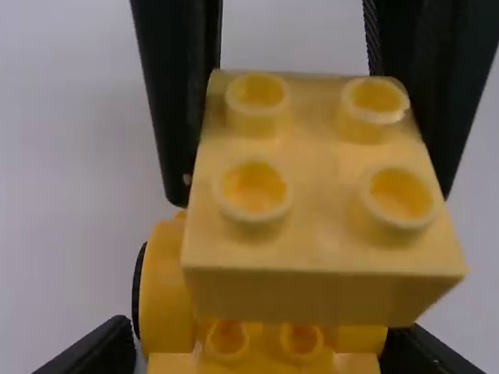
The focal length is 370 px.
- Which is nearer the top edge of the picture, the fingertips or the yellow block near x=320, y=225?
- The yellow block near x=320, y=225 is nearer the top of the picture than the fingertips.
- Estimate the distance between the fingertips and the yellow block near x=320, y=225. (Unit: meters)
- Looks like 0.059m.
